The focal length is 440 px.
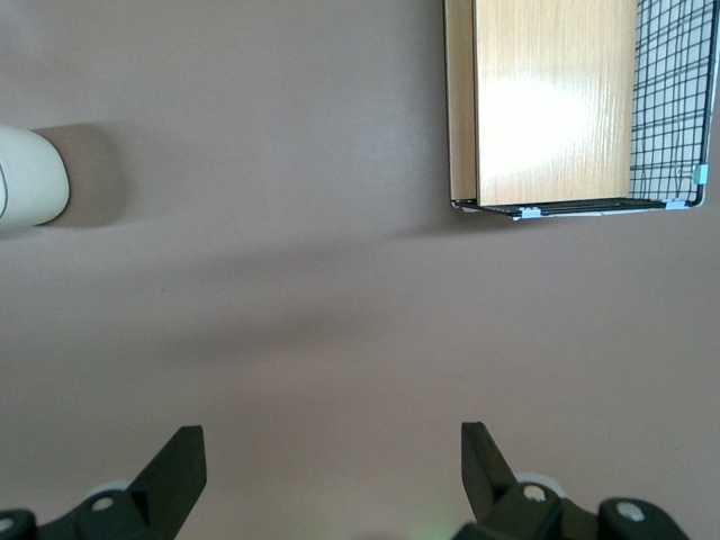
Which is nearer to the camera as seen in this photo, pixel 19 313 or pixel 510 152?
pixel 510 152

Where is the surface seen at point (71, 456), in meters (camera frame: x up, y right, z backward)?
(-0.290, -0.460, -0.671)

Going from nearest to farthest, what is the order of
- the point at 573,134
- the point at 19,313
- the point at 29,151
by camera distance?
the point at 573,134
the point at 29,151
the point at 19,313

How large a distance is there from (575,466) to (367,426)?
13.24 inches

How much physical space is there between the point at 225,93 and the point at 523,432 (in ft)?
2.154

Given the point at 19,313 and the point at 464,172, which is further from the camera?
the point at 19,313

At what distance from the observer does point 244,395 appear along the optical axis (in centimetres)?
65.4

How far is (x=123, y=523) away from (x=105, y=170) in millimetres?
622

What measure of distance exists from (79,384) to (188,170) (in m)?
0.368

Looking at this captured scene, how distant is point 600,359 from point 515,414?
151 mm

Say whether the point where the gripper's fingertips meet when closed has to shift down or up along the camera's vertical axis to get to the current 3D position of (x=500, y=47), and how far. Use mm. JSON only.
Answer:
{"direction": "up", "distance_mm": 271}

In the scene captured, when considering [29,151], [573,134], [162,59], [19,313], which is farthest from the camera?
[19,313]

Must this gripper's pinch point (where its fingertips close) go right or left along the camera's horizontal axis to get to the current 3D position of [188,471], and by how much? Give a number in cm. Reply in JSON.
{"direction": "left", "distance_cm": 4.2}

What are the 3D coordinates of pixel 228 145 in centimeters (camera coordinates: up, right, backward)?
(17.0, -18.5, -58.7)

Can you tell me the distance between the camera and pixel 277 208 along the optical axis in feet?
1.978

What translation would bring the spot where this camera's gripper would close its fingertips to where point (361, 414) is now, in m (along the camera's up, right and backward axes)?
(-0.166, 0.004, -0.506)

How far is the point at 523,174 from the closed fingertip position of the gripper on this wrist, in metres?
0.369

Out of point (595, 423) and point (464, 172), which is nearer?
point (464, 172)

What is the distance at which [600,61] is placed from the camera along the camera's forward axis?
427 millimetres

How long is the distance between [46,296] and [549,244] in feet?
2.392

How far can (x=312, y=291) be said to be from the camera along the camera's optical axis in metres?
0.625

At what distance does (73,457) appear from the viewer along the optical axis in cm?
67.2

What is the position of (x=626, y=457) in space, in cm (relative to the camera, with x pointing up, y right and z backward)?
(-29.4, 41.1, -67.6)

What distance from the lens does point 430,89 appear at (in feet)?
1.887

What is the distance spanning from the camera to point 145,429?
66.3cm

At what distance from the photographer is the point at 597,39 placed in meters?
0.423

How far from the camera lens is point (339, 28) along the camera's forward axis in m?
0.560
